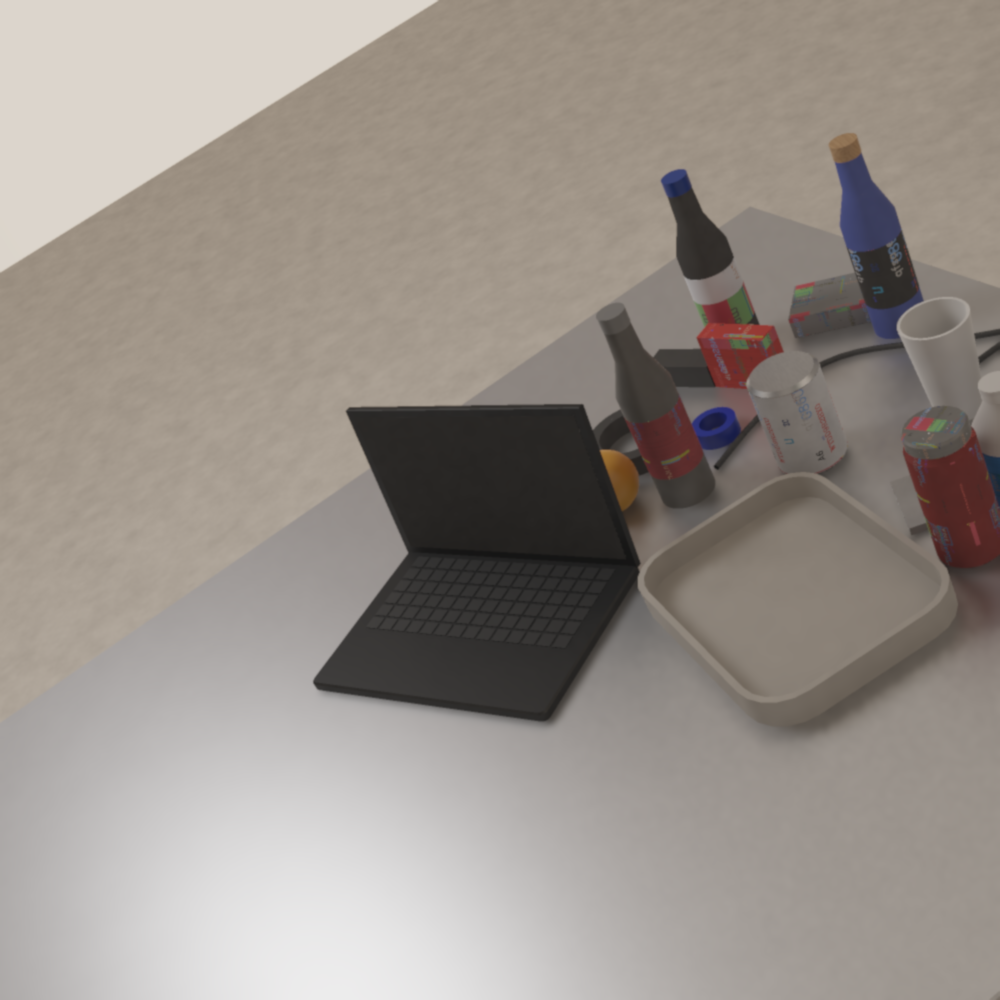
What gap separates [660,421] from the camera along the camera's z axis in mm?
1585

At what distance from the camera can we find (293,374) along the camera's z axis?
398.3cm

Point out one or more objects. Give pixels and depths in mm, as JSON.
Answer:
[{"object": "jar", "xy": [952, 486], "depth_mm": 1346}]

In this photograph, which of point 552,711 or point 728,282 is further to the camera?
point 728,282

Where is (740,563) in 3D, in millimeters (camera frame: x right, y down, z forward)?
(233, 62, 1535)

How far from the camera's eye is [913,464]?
1350 millimetres

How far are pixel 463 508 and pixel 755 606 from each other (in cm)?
35.2

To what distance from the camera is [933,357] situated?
1519 millimetres

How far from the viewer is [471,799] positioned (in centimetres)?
143.7

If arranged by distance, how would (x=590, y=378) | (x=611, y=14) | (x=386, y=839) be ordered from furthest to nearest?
(x=611, y=14) → (x=590, y=378) → (x=386, y=839)

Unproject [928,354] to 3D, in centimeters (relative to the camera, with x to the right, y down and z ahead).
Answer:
(41.1, -14.0, 151.9)

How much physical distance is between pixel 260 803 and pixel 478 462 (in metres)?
0.404

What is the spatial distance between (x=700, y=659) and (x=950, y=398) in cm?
37.6

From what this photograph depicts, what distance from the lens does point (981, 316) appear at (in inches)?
66.76

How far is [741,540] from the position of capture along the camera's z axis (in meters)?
1.562

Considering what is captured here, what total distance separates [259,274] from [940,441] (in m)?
3.488

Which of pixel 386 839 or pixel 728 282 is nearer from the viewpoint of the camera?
pixel 386 839

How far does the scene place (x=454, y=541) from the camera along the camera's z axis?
67.58 inches
